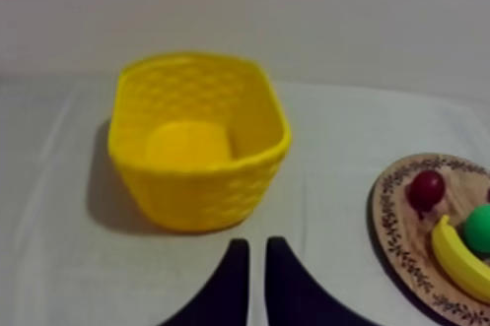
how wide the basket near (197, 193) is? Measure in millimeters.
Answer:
183
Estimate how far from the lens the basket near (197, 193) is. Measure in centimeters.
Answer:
36.9
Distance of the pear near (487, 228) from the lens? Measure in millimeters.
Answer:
417
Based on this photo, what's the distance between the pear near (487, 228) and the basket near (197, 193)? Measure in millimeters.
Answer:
361
